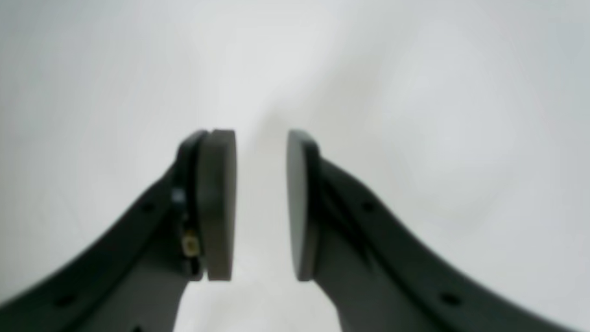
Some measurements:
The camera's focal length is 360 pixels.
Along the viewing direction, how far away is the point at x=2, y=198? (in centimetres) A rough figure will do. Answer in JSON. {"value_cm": 20}
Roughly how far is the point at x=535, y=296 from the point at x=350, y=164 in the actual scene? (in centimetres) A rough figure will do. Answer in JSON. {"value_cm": 16}
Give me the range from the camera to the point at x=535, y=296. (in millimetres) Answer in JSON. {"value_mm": 258}
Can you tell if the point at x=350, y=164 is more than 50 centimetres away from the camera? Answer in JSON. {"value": false}
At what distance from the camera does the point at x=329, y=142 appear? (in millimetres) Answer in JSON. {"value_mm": 236}
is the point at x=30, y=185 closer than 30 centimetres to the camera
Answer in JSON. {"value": true}
